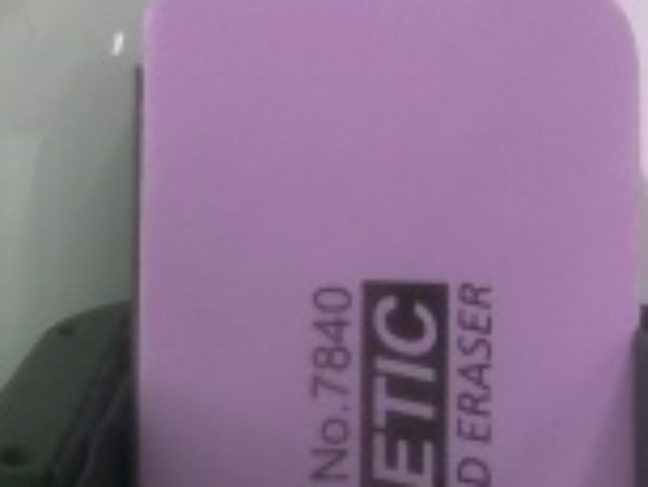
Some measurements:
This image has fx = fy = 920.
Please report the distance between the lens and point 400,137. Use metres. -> approximately 0.083 metres
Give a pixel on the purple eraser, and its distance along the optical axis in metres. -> 383,421, 0.079 metres
